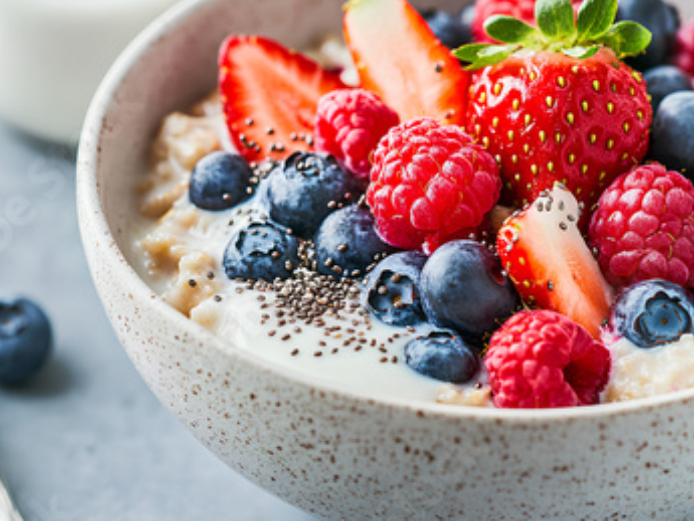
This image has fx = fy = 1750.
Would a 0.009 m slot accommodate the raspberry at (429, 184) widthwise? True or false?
false

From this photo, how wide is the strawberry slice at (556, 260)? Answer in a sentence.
That'd be about 0.014 m.

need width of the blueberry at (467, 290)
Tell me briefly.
Somewhere near 0.016 m.

